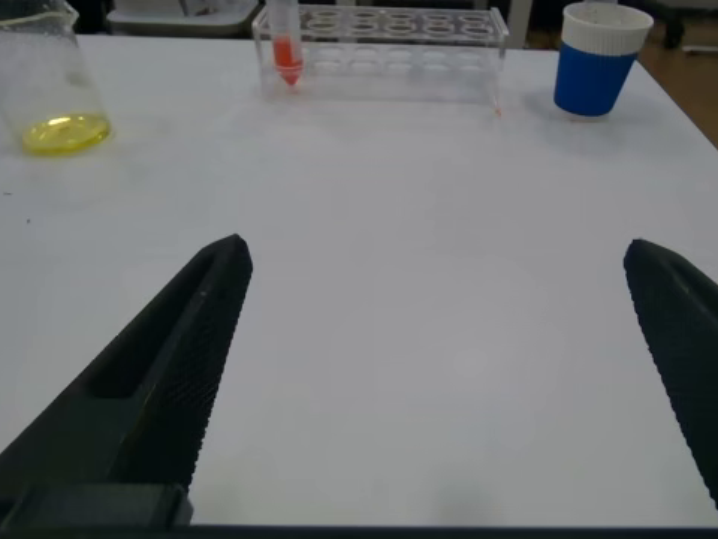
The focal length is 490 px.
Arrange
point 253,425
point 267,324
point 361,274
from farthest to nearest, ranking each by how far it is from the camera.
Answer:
point 361,274 → point 267,324 → point 253,425

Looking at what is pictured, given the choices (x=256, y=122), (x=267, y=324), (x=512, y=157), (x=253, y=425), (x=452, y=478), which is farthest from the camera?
(x=256, y=122)

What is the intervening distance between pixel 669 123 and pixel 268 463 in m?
0.483

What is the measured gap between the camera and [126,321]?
0.299 meters

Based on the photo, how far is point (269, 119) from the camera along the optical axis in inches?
19.00

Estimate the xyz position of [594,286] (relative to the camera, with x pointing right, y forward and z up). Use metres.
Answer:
(0.154, 0.304, -0.011)

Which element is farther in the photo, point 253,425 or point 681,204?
point 681,204

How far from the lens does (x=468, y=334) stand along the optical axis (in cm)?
28.1

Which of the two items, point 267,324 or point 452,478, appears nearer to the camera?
point 452,478

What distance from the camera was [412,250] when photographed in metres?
0.336

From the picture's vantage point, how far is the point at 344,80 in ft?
1.680

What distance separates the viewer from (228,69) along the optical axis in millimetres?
574

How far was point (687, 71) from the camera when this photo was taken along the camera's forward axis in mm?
2368

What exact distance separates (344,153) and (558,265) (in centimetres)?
21.1

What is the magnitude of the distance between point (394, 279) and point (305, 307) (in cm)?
6.0

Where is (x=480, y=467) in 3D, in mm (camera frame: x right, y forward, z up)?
(58, 224, -94)

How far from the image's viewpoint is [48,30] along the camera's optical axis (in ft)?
1.265

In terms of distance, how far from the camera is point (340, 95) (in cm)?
51.2

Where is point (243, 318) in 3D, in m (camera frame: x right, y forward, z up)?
(-0.068, 0.297, -0.029)

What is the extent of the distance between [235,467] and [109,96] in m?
0.449

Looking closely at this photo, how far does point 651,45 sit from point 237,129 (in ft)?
9.993

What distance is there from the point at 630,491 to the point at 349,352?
0.156m

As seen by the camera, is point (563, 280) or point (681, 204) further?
point (681, 204)
